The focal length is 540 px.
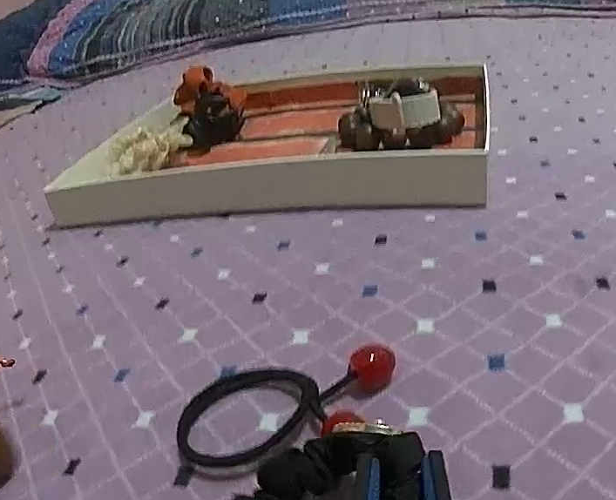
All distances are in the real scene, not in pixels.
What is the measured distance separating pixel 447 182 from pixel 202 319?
0.505 ft

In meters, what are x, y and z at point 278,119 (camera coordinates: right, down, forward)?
(-0.031, -0.126, 0.513)

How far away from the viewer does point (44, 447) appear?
0.637 ft

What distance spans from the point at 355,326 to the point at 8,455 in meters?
0.162

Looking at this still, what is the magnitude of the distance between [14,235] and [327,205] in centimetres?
28.4

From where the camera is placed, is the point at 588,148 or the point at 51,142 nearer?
the point at 588,148

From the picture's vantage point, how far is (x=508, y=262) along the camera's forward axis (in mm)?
243

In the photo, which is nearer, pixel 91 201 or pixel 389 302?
pixel 389 302

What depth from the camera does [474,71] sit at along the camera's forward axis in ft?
1.562

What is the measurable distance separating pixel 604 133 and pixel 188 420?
372 millimetres

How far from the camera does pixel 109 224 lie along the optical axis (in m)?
0.383

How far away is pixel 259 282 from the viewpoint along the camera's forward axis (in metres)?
0.267

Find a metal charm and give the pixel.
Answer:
(382, 429)

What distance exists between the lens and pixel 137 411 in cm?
20.2

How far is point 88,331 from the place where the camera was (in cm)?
26.1

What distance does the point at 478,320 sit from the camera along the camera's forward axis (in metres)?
0.208

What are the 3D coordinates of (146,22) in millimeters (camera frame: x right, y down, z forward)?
(-395, -549, 1169)
